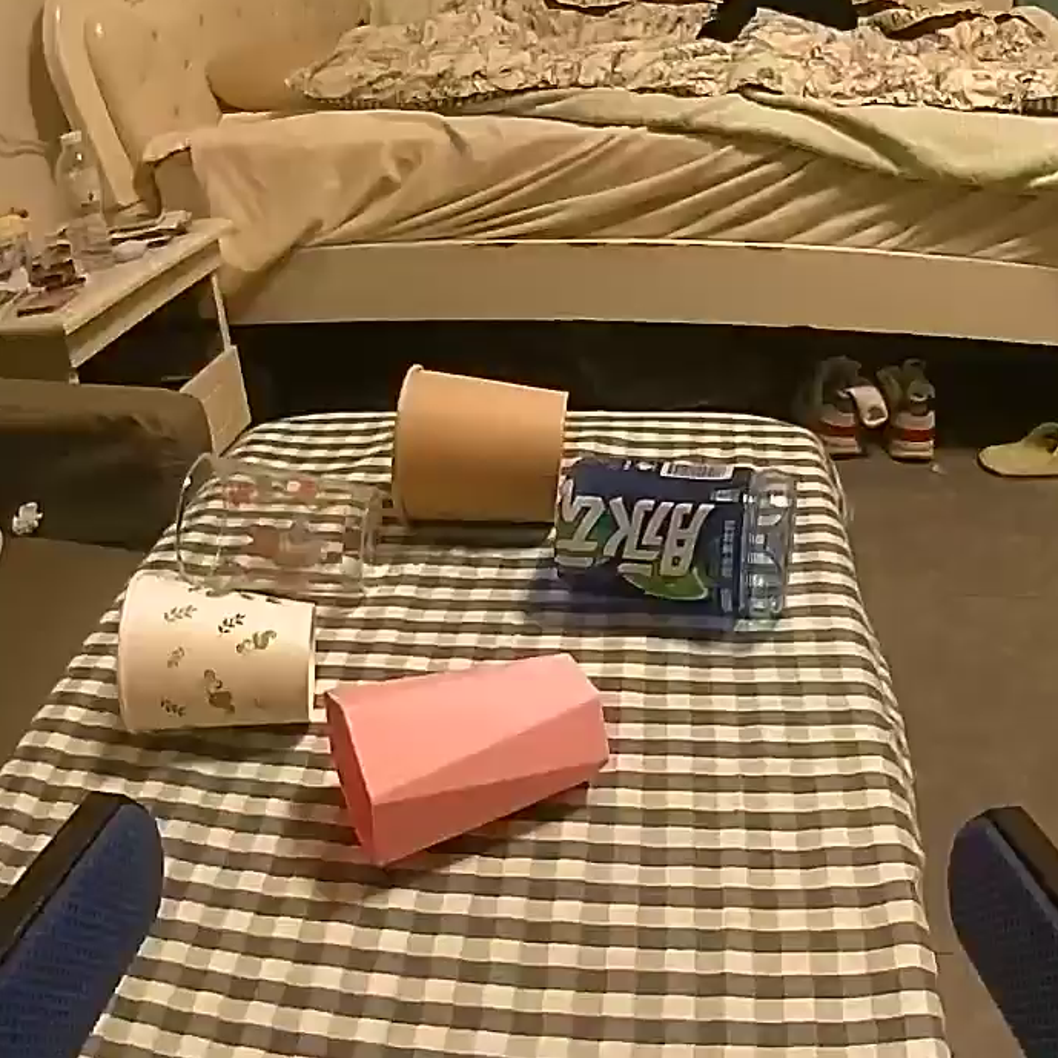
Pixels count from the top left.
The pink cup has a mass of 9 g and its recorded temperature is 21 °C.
What gripper opening do I need for the pink cup located at (466, 757)? 5.9 cm.
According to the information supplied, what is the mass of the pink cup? 9 g
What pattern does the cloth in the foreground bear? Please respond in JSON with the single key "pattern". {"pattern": "checked"}
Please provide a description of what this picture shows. Several cups and a plastic container with a blue label lie on their sides on a cloth-covered surface in front of a bed, with shoes on the floor to the right.
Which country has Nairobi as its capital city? Nairobi is the capital city of Kenya.
Let me know the length of the pink cup located at (466, 757). 10.0 cm.
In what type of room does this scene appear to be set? The scene appears to be set in a bedroom.
